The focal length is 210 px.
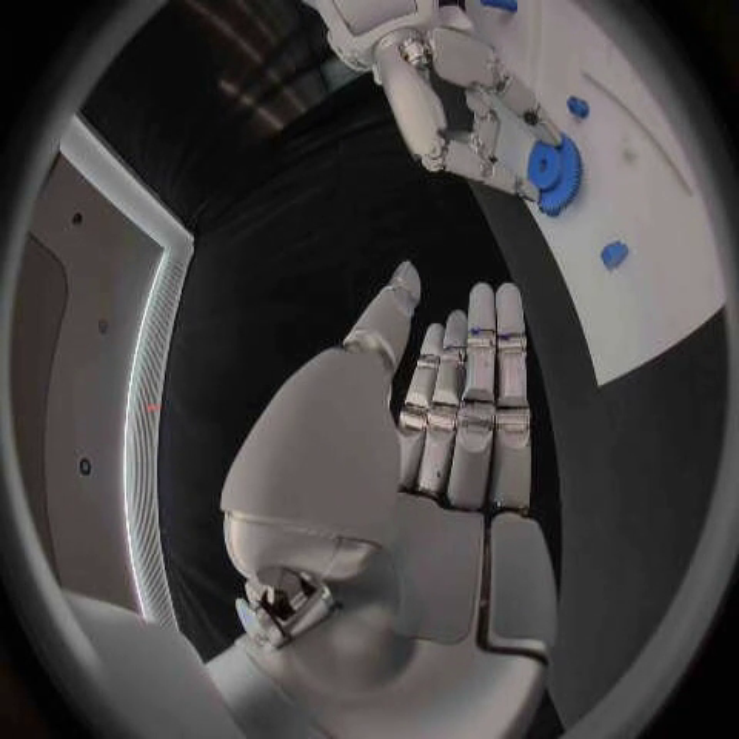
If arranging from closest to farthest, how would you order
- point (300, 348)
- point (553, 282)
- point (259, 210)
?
point (553, 282) < point (300, 348) < point (259, 210)

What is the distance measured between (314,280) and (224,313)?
19.61 inches

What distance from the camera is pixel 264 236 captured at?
902 millimetres

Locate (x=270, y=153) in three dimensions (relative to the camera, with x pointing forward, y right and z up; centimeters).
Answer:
(98.0, -66.3, 111.4)

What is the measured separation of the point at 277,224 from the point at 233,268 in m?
0.30

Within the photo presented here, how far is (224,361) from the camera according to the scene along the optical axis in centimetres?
75.0

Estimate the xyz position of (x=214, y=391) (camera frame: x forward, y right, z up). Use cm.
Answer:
(72.5, -66.4, -8.2)

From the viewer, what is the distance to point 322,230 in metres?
0.80

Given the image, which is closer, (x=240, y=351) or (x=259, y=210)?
(x=240, y=351)

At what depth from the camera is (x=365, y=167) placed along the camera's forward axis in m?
0.84

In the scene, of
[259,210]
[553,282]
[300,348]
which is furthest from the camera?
[259,210]

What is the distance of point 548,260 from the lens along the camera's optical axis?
194 millimetres

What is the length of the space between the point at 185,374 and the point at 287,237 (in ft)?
2.48

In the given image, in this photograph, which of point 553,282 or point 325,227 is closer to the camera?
point 553,282

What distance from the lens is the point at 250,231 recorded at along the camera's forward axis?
0.94m

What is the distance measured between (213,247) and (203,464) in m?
1.06

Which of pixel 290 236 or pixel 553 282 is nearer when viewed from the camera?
pixel 553 282

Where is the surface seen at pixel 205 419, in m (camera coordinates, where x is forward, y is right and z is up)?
(0.704, -0.709, -0.178)

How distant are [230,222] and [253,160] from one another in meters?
0.36

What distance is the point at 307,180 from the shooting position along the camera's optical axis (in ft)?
3.11

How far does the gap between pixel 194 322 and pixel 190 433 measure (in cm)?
48.7

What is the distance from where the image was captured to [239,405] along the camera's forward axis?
2.220 ft

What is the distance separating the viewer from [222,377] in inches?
28.78
